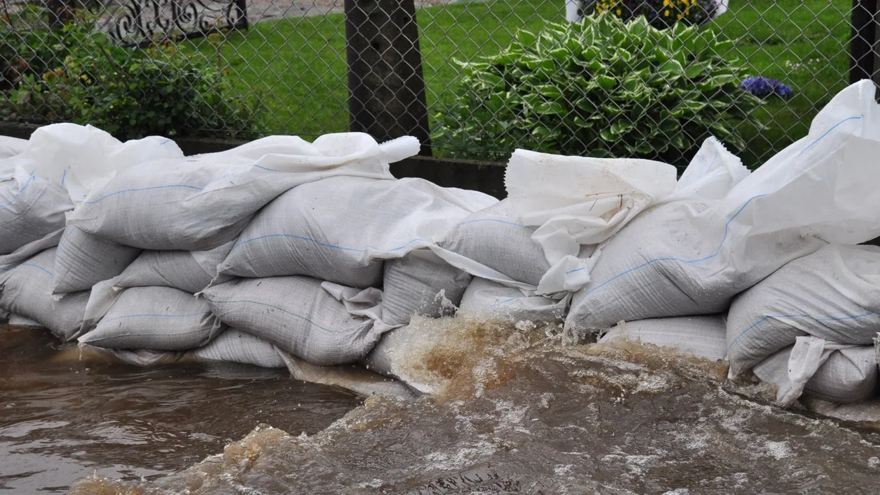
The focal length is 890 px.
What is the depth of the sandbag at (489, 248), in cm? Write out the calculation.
Edge pixels: (456, 225), (549, 267)
Physical span ~ 32.4 cm
Span in pixels = sqrt((549 - 456)**2 + (267 - 225)**2) = 102 px
Distance = focal length * physical span / span in pixels = 890 * 32.4 / 102 = 282.7 cm
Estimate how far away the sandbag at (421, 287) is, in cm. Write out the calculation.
Edge pixels: (383, 281), (470, 281)
Physical span ~ 28.4 cm
Span in pixels = 470 - 383 = 87 px
Distance = focal length * physical span / span in pixels = 890 * 28.4 / 87 = 290.5 cm
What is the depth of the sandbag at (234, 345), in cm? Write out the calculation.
Edge pixels: (193, 351), (285, 364)
Physical span ~ 33.0 cm
Span in pixels = sqrt((285 - 193)**2 + (364 - 351)**2) = 93 px
Distance = focal length * physical span / span in pixels = 890 * 33.0 / 93 = 315.8 cm
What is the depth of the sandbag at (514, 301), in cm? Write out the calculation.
Edge pixels: (463, 294), (567, 308)
Physical span ~ 32.8 cm
Span in pixels = sqrt((567 - 463)**2 + (308 - 294)**2) = 105 px
Distance = focal length * physical span / span in pixels = 890 * 32.8 / 105 = 278.0 cm
